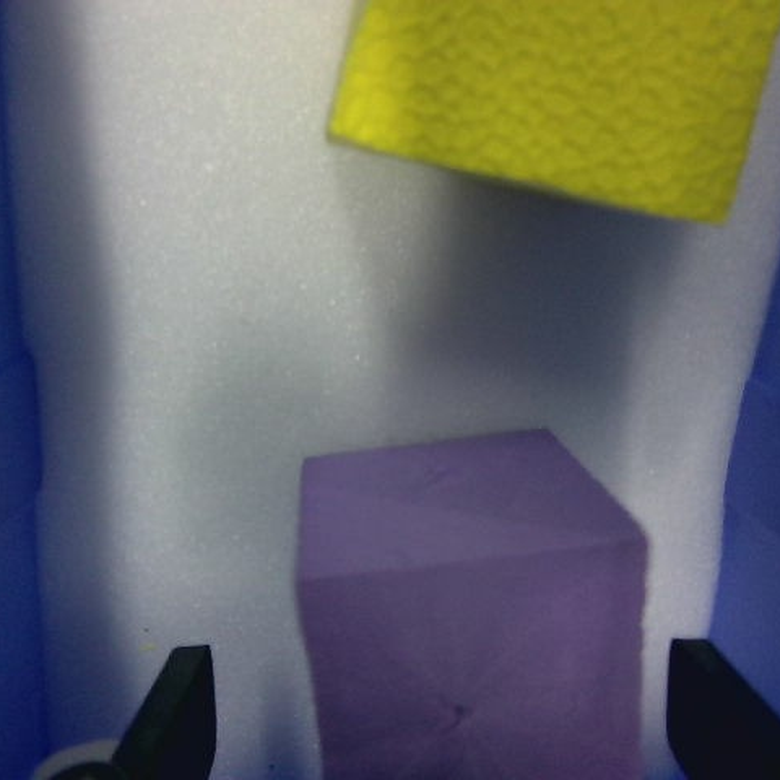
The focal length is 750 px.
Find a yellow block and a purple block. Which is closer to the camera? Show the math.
Yellow block: at (608, 101), depth ≈ 10.4 cm
Purple block: at (472, 572), depth ≈ 12.6 cm
Depths: 10.4 < 12.6
Answer: yellow block
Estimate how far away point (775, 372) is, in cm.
17.3
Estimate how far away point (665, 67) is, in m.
0.103
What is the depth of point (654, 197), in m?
0.108
